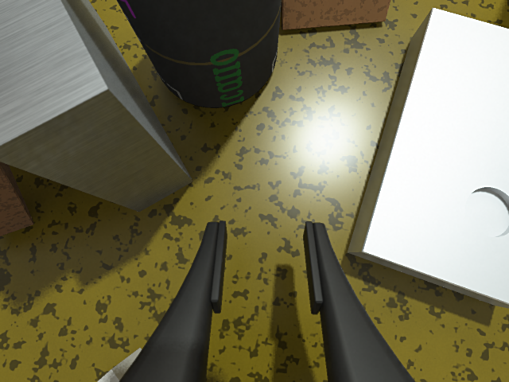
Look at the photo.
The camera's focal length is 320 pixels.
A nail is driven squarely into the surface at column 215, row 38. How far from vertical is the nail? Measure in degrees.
90

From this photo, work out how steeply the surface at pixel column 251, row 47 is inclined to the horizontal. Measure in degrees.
90

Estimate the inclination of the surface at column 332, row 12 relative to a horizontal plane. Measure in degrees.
64

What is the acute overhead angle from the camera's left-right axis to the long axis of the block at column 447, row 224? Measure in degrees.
70

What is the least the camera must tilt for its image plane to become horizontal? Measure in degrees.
12

